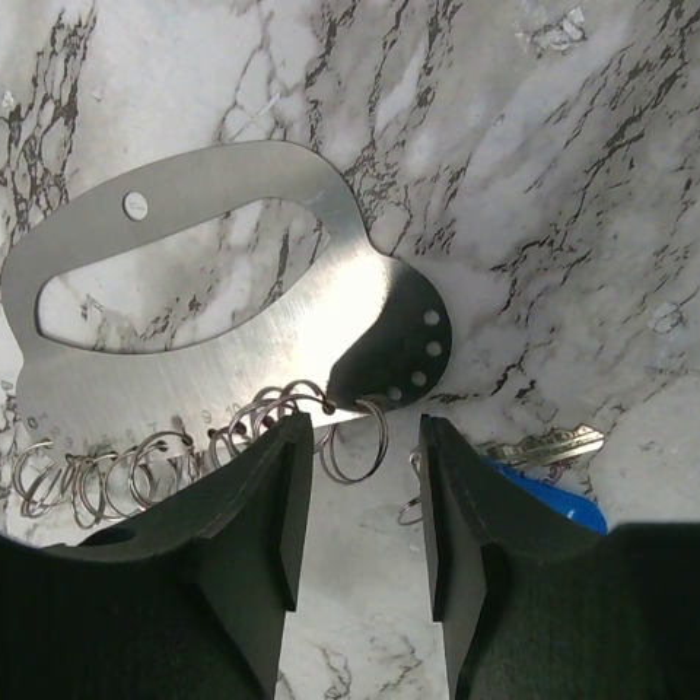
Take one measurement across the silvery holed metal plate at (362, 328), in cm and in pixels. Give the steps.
True span ≈ 7.3 cm
Edge pixels: (198, 151), (240, 404)
Span in pixels = √((240 − 198)² + (404 − 151)²) = 256 px
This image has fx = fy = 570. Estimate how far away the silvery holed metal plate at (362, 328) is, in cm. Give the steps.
Depth = focal length × true span / span in pixels = 570 × 7.3 / 256 = 16.3 cm
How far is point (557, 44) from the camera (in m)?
0.12
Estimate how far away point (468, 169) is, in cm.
13.7
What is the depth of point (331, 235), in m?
0.15
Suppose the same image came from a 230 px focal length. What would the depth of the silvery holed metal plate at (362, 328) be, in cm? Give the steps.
Depth = focal length × true span / span in pixels = 230 × 7.3 / 256 = 6.6 cm
